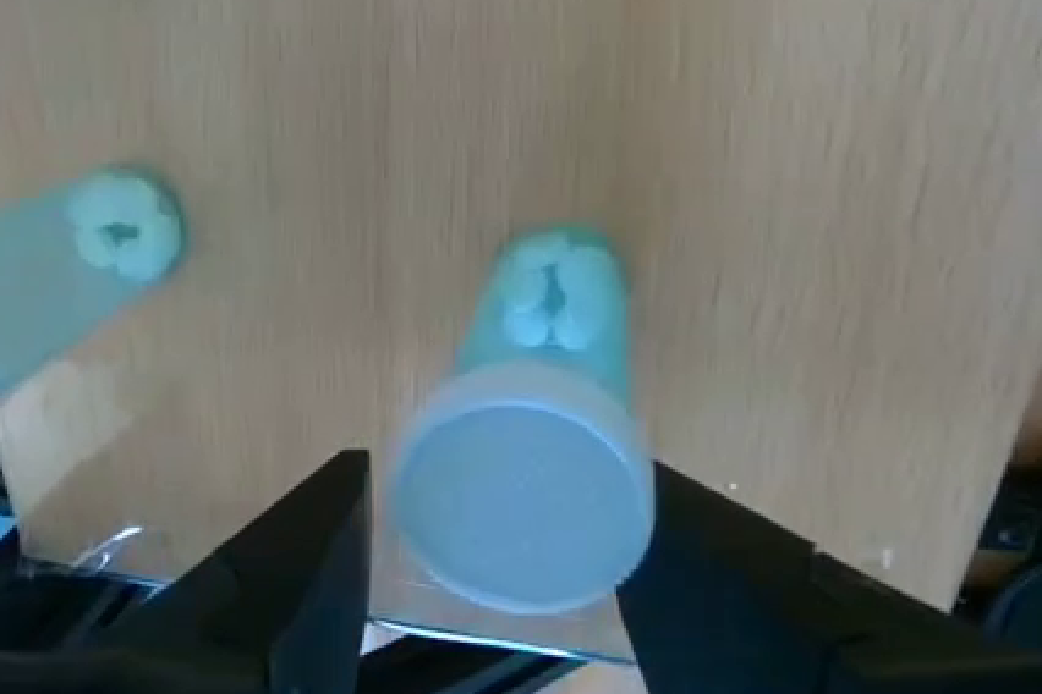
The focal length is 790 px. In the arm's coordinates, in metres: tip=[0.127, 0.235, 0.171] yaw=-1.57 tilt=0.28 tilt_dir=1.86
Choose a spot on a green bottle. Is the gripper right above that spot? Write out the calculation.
Green bottle: at (529, 421)
Going straight down, the gripper lands at: (503, 469)
Offset right in the picture ≈ 0.006 m
Offset up in the picture ≈ 0.023 m
Picture right, in the arm's axes = (cos(yaw), sin(yaw)) = (cos(-1.57), sin(-1.57)) = (0.001, -1.000)
Picture up, in the arm's axes = (-sin(yaw), cos(yaw)) = (1.000, 0.001)
Move = offset right × picture right + offset up × picture up = 0.006 × (0.001, -1.000) + 0.023 × (1.000, 0.001) = (0.023, -0.006) m
Target = tip + move = (0.127, 0.235) + (0.023, -0.006) = (0.150, 0.229) m
Length of the move = √(0.023² + (-0.006)²) = 0.024 m
Lined up (within 0.02 m)? 0.024 ≥ 0.02, so no
